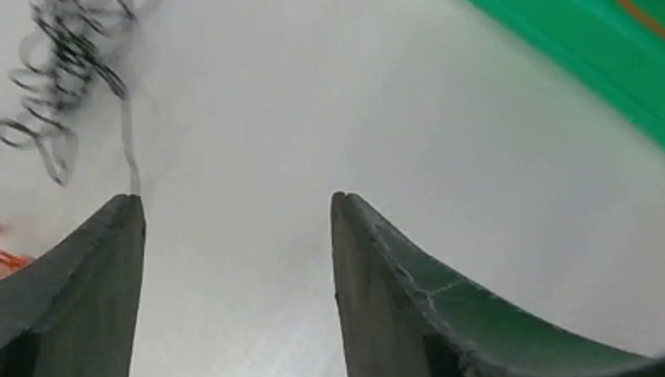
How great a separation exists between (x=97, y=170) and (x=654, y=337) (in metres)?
0.239

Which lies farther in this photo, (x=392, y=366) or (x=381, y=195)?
(x=381, y=195)

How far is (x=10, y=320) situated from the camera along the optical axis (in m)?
0.080

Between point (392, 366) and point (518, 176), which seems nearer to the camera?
point (392, 366)

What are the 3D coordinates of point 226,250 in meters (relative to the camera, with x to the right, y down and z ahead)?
(-0.046, 0.026, 0.312)

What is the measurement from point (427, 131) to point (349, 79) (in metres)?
0.041

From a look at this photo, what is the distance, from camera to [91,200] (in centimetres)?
33.5

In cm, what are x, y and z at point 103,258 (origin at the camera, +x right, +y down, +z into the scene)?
(-3.4, 1.0, 10.4)

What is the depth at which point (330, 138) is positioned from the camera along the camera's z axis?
1.016 feet

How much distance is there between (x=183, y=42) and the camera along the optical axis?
0.339 m

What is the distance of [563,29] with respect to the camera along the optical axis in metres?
0.257

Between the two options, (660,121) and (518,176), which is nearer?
(660,121)

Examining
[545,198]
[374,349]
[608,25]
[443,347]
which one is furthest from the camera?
[545,198]

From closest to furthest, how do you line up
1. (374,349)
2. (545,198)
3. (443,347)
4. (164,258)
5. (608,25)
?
(443,347)
(374,349)
(608,25)
(545,198)
(164,258)

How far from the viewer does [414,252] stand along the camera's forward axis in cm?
11.2

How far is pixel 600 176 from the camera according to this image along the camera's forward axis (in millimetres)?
280

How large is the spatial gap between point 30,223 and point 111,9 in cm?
11.5

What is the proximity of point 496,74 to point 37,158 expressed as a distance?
221mm

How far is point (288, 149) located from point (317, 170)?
0.63 inches

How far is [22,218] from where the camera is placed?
1.125 feet

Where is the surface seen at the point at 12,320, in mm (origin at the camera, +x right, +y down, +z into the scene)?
(-36, 15, 80)

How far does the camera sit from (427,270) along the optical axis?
10.4 centimetres

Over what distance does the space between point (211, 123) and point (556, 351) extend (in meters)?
0.267
